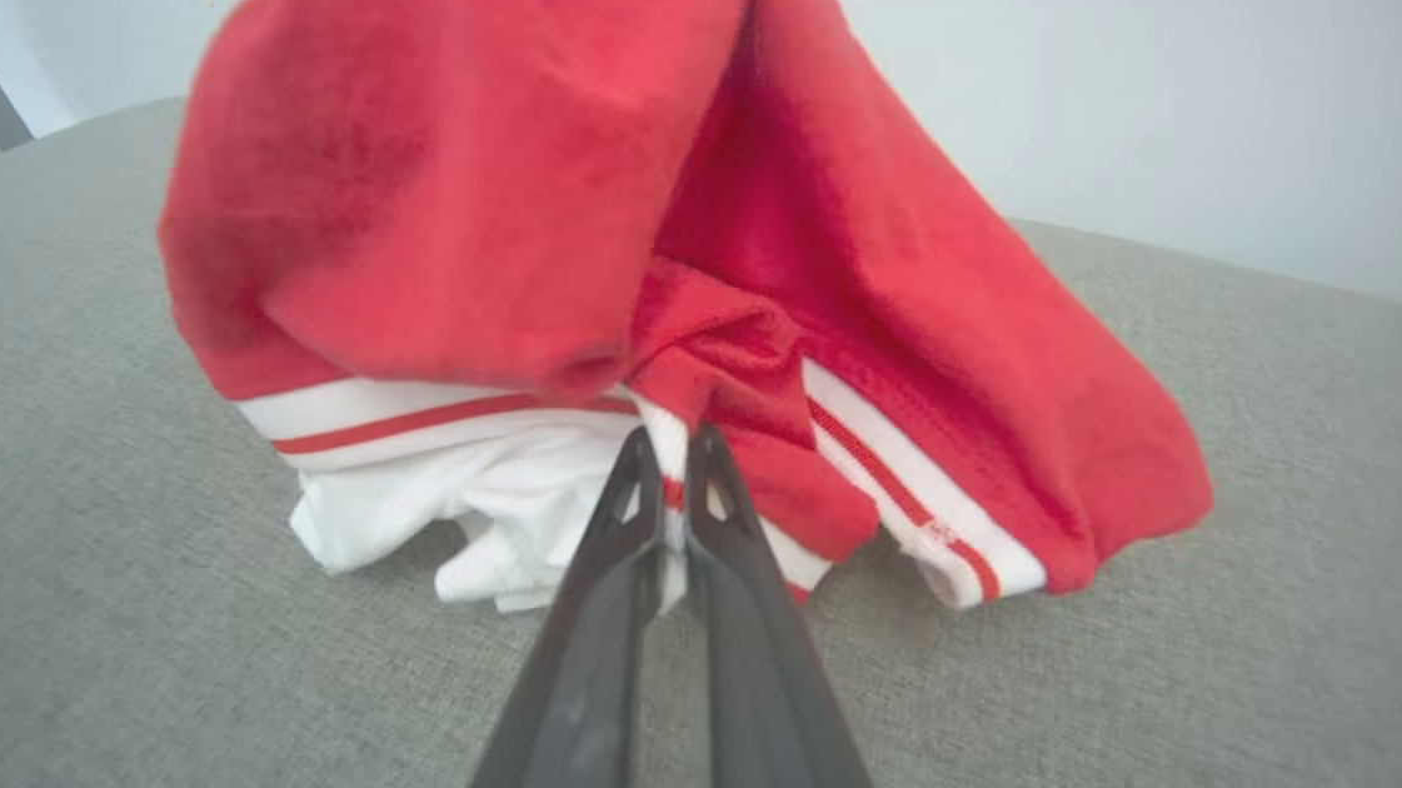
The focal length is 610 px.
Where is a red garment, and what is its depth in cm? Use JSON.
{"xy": [458, 178], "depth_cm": 9.6}
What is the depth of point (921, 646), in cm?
13.6
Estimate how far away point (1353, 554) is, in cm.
14.9
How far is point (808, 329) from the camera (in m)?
0.127
